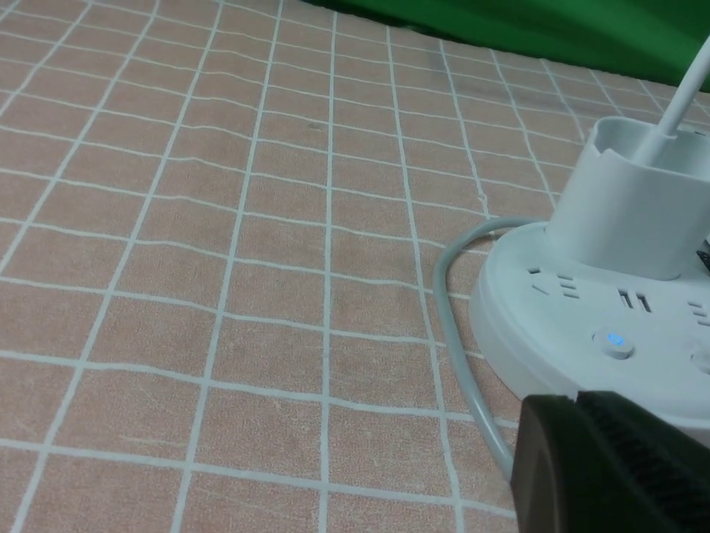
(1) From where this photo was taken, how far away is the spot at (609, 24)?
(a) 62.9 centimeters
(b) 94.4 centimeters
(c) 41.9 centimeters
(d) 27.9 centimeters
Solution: (a)
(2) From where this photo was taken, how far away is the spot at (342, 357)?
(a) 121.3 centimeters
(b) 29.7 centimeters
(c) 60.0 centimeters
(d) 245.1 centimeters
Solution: (b)
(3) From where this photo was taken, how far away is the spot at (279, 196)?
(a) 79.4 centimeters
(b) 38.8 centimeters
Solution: (b)
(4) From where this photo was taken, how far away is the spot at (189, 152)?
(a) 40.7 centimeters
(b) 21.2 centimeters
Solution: (a)
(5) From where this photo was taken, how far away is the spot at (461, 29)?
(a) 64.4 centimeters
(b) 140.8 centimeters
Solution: (a)
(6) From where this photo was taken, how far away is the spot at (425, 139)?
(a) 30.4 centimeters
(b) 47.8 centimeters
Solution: (b)
